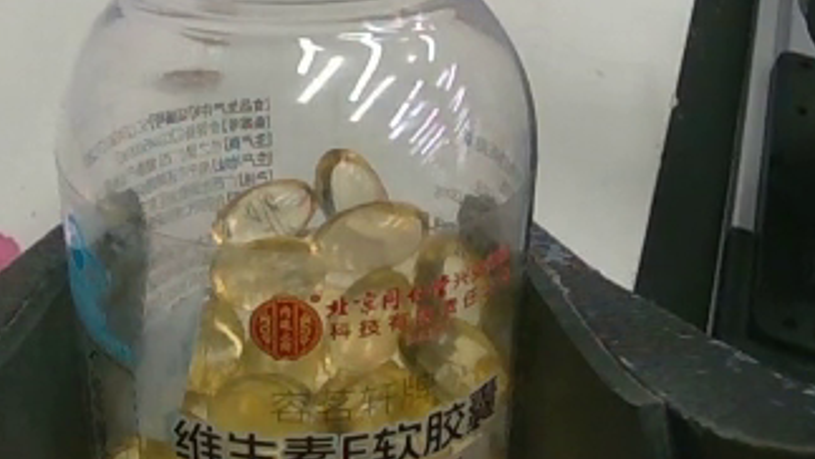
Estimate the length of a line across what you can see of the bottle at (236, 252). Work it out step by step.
Physical size ≈ 4.7 cm
Opposite edges: (69, 252), (523, 252)
Size in the image = 523 − 69 = 454 px
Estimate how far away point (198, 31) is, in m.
0.09
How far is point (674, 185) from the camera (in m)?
0.49
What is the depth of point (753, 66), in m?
0.55
